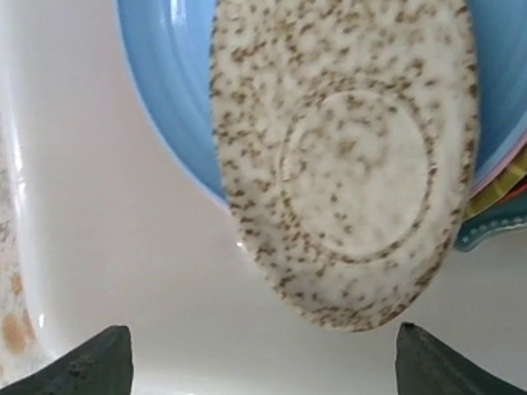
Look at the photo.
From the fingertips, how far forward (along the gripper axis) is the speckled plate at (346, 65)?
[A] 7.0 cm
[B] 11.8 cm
[B]
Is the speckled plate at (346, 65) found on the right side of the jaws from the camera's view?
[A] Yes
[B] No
[A]
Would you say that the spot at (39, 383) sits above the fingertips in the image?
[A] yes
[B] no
[B]
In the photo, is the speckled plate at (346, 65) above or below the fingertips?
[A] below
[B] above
[B]
